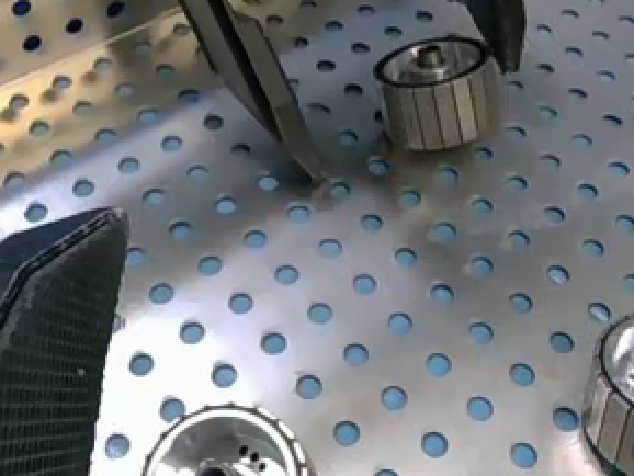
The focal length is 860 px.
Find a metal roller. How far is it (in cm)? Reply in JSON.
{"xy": [437, 82], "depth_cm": 24.6}
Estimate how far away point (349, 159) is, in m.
0.26
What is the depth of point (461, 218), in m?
0.24
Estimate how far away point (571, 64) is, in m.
0.28
